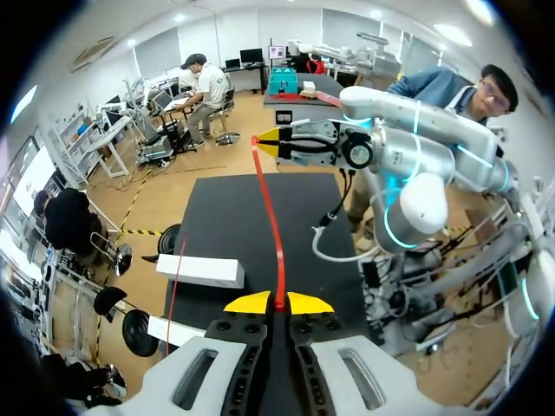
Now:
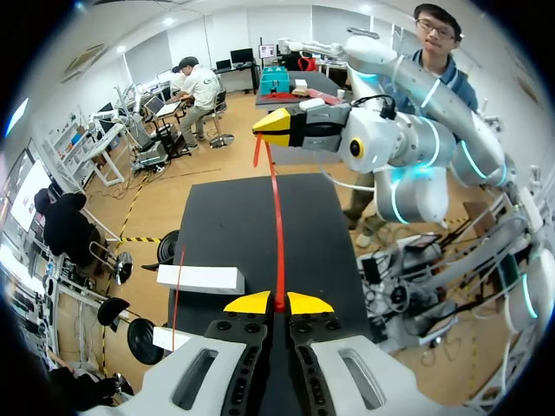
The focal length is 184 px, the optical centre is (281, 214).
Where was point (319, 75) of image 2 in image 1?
[327, 78]
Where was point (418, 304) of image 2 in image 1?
[416, 310]
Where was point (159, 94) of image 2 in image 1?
[168, 89]
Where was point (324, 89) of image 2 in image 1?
[332, 92]
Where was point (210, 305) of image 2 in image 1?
[208, 297]
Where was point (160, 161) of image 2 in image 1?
[166, 156]
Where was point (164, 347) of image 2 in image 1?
[159, 337]
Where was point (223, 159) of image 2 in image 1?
[228, 157]
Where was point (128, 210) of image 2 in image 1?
[131, 202]
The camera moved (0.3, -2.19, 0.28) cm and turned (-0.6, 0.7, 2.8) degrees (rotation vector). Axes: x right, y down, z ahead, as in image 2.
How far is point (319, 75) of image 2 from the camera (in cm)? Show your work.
Same point in image 1: (327, 78)
Lens distortion: too large to triangulate
Depth by eye ≈ 211.3 cm
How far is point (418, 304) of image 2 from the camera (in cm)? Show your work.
Same point in image 1: (416, 310)
Lens distortion: too large to triangulate
Depth by eye ≈ 89.6 cm
